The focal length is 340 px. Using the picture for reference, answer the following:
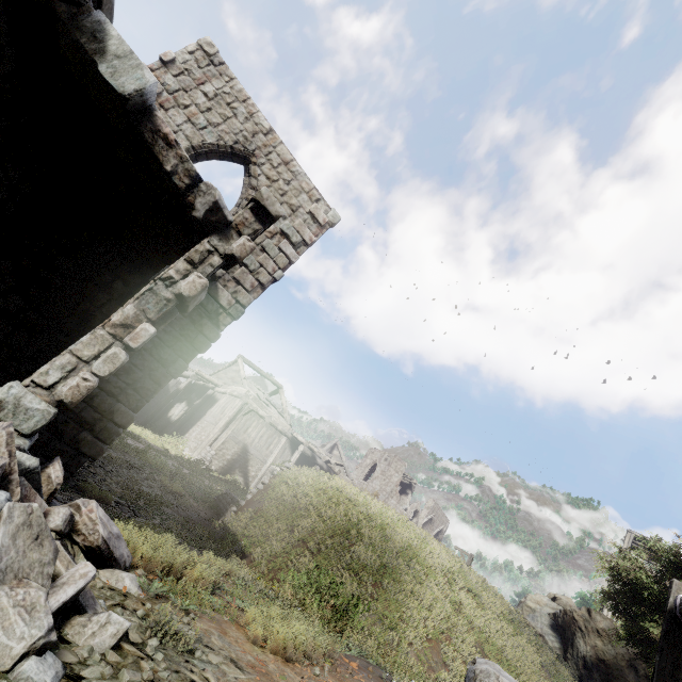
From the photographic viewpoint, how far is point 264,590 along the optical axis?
21.2ft

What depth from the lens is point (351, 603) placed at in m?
6.13

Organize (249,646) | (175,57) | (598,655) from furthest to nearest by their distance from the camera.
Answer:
1. (598,655)
2. (175,57)
3. (249,646)

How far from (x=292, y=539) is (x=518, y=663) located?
581 centimetres

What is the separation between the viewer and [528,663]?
300 inches

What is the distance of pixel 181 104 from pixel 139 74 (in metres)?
6.66

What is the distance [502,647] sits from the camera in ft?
25.6

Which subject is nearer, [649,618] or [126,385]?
[126,385]

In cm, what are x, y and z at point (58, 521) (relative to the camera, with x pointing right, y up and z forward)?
(-254, -162, 306)

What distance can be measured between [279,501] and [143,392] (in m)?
5.43

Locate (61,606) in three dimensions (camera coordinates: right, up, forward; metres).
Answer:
(-1.76, -1.67, 2.14)

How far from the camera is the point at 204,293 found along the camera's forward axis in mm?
4641

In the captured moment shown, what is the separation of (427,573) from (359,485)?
3464 cm

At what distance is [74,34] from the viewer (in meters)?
3.32

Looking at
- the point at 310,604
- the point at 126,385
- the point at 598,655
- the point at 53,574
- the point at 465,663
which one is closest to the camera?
the point at 53,574

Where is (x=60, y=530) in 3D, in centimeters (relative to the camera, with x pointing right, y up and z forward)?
(-252, -170, 306)

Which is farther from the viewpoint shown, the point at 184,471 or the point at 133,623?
the point at 184,471

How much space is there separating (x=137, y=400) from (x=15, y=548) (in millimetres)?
6973

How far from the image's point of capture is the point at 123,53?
354cm

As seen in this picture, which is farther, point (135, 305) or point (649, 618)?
point (649, 618)

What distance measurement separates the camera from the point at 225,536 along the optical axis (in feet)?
32.0

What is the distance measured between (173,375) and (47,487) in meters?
5.28

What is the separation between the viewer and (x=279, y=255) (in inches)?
404
